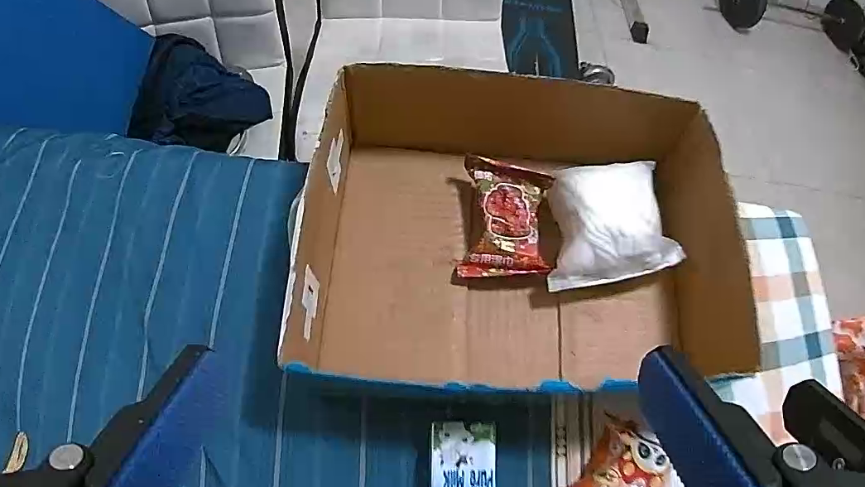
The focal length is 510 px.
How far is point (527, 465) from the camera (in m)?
0.365
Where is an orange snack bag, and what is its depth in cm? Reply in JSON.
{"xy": [621, 482], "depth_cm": 34.0}
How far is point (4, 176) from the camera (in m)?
0.428
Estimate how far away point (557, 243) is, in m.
0.440
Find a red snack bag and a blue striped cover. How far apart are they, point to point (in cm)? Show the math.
Red snack bag: at (506, 219), depth ≈ 43.3 cm
Blue striped cover: at (54, 300), depth ≈ 38.6 cm
Offset in the image plane ≈ 43.4 cm
Depth offset = 43.3 - 38.6 = 4.7 cm
Distance = sqrt(offset in the image plane^2 + depth offset^2) = sqrt(43.4^2 + 4.7^2) = 43.7 cm
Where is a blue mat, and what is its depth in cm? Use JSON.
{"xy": [21, 35], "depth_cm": 54.2}
